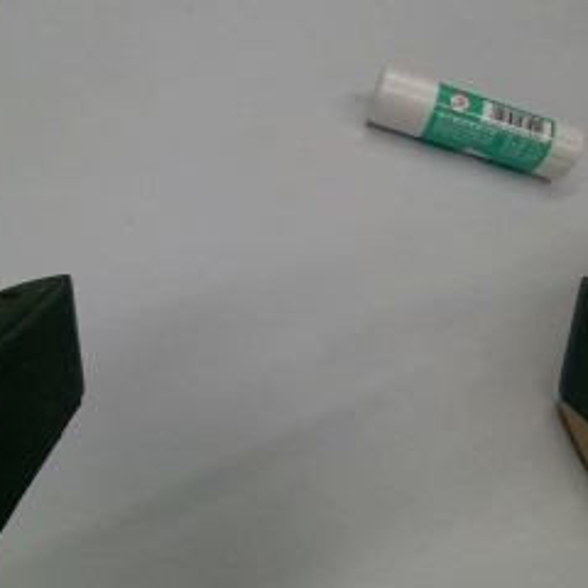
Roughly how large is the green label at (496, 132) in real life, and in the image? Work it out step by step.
Real size ≈ 5.3 cm
Edges: (435, 112), (547, 149)
Apparent size = √((547 - 435)² + (149 - 112)²) = 118 px
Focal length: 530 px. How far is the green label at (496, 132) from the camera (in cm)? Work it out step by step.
Distance = focal length × real size / apparent size = 530 × 5.3 / 118 = 23.8 cm
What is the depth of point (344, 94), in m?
0.262
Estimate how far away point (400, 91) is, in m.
0.235
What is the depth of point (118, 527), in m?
0.147
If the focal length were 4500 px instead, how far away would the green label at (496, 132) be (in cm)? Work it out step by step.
Distance = focal length × real size / apparent size = 4500 × 5.3 / 118 = 202.1 cm
